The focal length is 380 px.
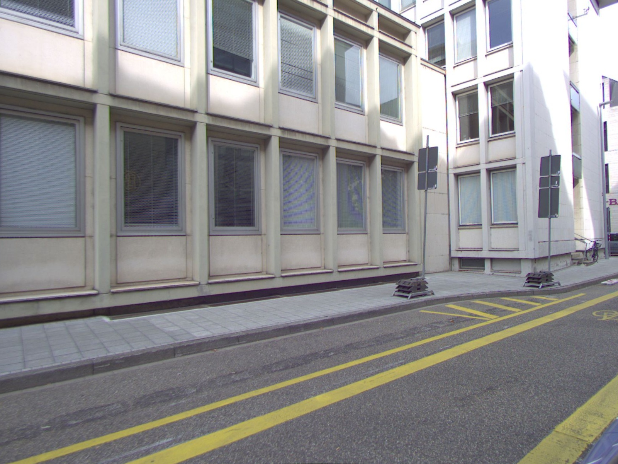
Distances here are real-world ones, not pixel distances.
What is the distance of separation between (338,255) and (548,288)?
19.6ft

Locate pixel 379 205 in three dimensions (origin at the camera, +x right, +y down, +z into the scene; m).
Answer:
(2.24, -0.82, 12.13)

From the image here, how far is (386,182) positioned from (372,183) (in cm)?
141

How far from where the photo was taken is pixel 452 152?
50.1 ft

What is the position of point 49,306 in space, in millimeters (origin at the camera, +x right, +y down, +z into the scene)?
(-4542, 1246, 6878)

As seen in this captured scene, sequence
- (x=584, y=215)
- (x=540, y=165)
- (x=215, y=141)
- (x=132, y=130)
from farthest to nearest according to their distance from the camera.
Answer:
(x=584, y=215), (x=540, y=165), (x=215, y=141), (x=132, y=130)

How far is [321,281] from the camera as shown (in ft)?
35.0

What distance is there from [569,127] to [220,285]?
16663mm

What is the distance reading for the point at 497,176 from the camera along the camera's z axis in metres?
14.3

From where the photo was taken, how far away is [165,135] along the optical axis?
8.58 metres

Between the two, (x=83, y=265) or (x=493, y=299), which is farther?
(x=493, y=299)

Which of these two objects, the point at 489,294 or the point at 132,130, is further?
the point at 489,294

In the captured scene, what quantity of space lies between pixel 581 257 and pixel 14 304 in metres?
20.3

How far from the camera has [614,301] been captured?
8473 mm

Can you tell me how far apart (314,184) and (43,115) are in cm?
639

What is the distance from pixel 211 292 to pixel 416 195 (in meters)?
7.97

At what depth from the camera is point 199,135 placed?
861 centimetres

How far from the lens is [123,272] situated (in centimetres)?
791

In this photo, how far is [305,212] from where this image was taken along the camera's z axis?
35.8 ft

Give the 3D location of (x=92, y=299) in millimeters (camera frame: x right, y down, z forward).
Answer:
(-4023, 1196, 7275)

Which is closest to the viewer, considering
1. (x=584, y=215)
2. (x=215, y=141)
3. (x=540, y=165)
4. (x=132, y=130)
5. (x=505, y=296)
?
(x=132, y=130)

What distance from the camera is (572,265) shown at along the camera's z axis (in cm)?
1650
